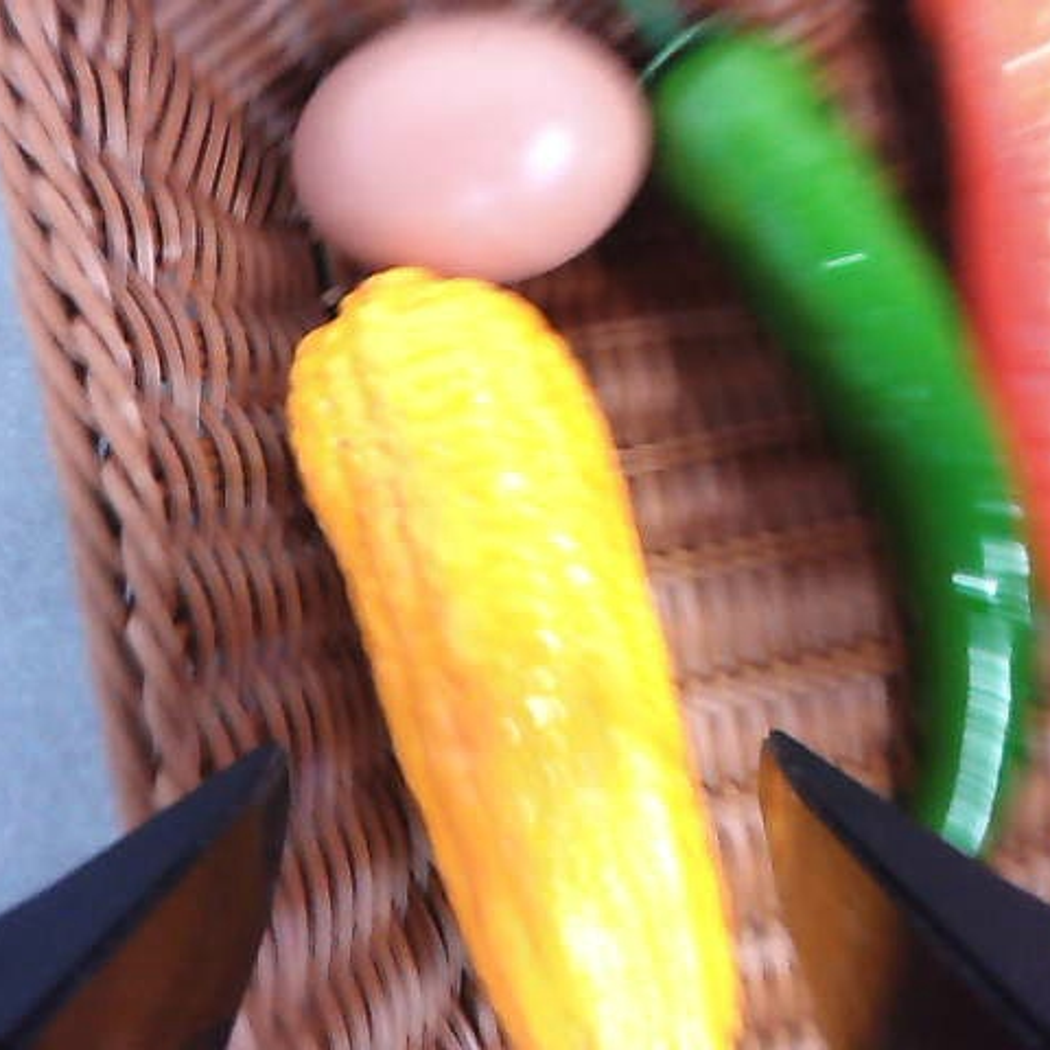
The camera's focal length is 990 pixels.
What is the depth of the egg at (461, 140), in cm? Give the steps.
Real size ≈ 6.0 cm
Opposite edges: (298, 121), (648, 163)
Size in pixels = √((648 - 298)² + (163 - 121)²) = 353 px
Depth = focal length × real size / size in pixels = 990 × 6.0 / 353 = 16.8 cm
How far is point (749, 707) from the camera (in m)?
0.183
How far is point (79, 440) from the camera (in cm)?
14.2
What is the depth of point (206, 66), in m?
0.169
